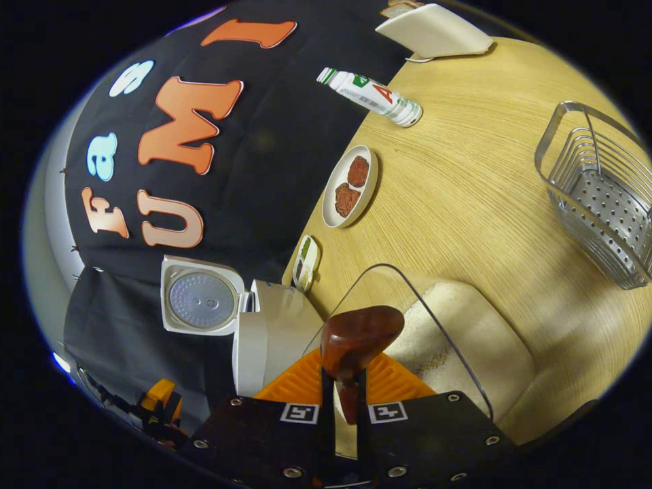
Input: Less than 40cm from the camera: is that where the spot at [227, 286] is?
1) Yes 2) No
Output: 2
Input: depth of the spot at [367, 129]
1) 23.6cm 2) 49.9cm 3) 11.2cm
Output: 2
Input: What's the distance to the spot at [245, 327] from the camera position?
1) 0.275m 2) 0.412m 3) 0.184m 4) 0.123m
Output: 1
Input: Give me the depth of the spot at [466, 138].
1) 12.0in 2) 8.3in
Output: 2
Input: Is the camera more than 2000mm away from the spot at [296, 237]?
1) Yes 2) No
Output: 2
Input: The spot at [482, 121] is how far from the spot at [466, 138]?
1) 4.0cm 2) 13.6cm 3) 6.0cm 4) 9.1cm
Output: 1
